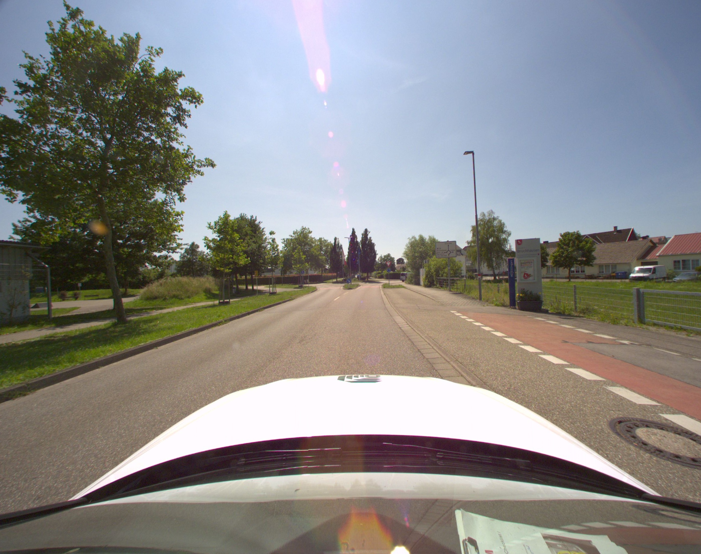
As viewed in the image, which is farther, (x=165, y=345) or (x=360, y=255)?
(x=360, y=255)

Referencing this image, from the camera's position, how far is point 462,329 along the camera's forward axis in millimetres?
7367

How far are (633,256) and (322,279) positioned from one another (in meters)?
64.7

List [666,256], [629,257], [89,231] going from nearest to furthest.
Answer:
[89,231]
[666,256]
[629,257]

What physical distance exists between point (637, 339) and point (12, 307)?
26152mm

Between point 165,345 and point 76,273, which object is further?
point 76,273

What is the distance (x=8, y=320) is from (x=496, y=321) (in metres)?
23.5

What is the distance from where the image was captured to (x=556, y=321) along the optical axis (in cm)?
909

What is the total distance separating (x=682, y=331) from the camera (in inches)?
280

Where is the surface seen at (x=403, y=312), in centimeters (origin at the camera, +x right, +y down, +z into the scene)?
(202, 151, 1092)

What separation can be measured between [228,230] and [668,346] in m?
23.4

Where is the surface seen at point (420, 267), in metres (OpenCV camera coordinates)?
(8.85, -1.04, 35.42)

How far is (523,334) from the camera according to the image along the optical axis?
6818 mm

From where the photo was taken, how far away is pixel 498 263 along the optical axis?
5169 centimetres

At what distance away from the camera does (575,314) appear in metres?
10.6

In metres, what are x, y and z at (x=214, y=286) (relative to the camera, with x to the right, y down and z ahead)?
(-20.35, 1.55, 37.76)

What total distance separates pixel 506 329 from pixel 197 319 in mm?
11351

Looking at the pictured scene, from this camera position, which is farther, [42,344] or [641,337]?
[42,344]

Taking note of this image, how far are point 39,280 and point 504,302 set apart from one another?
27989 mm

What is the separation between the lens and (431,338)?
6099 mm

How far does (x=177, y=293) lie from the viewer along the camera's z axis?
90.1 ft

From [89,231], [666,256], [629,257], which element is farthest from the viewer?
[629,257]

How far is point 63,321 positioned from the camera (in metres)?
14.2
